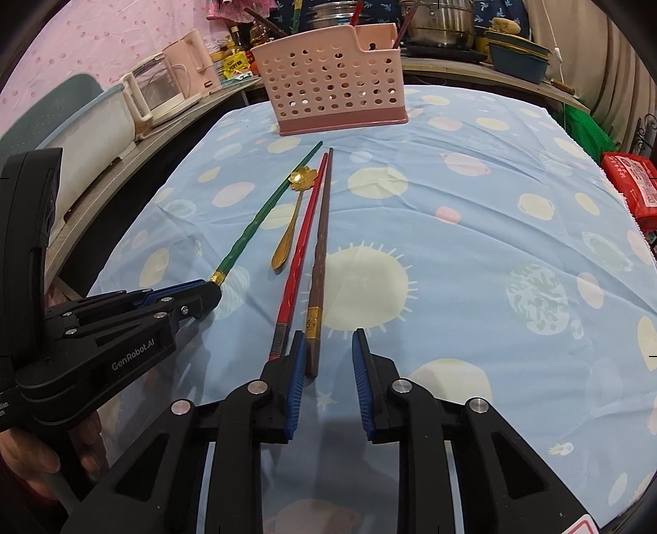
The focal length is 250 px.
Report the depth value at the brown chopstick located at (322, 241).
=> ~178 mm
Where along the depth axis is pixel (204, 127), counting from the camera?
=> ~543 mm
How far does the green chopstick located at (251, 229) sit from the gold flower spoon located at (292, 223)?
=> ~36 mm
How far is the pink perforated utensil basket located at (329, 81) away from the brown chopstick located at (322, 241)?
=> ~228 mm
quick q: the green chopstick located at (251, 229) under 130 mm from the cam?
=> No
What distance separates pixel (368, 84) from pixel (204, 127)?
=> ~517 mm
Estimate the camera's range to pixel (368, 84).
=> ~246 mm
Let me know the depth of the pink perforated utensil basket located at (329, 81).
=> ~249 mm
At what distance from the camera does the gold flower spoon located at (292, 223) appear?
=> ~199 mm
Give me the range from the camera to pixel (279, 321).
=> ~146 mm
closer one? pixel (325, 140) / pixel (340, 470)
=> Pixel (340, 470)
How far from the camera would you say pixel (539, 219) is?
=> ~151 mm
